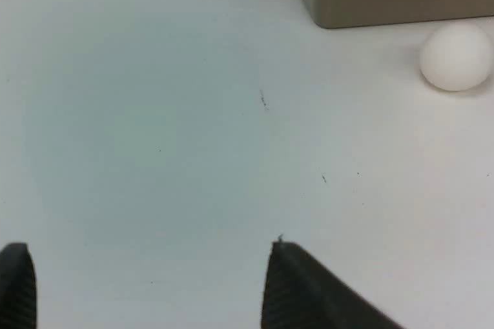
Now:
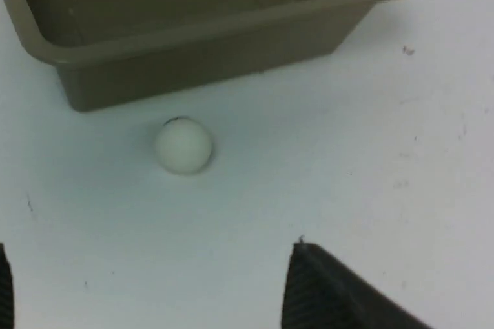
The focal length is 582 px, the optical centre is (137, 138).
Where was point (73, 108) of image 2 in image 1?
[315, 23]
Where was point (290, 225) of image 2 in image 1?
out of view
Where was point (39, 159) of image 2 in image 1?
[270, 62]
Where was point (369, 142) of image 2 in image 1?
out of view
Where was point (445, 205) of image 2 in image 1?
out of view
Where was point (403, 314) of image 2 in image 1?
on the gripper
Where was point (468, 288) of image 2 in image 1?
out of view
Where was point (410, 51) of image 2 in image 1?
out of view
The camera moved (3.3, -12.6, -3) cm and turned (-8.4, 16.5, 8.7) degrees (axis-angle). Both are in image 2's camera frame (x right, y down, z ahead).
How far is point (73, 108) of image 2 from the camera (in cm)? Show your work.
Same point in image 1: (315, 23)
Lens distortion: small
Corrected for the turn = (315, 23) rotated by (8.4, -16.5, -8.7) degrees = (120, -76)
Disparity in y = -76 - 108 = -184 px
Pixels from centre = -76 - 138 = -214 px
Depth = (focal length * move down - pixels from centre * move ahead) / disparity = (582 * (-12.6) - (-214) * (-3)) / (-184) = (-7333.2 - 642) / (-184) = -7975.2 / (-184) = 43.3 cm
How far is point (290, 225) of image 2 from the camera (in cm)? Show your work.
Same point in image 1: out of view, so can't triangulate
Depth by eye ~ 39.5 cm
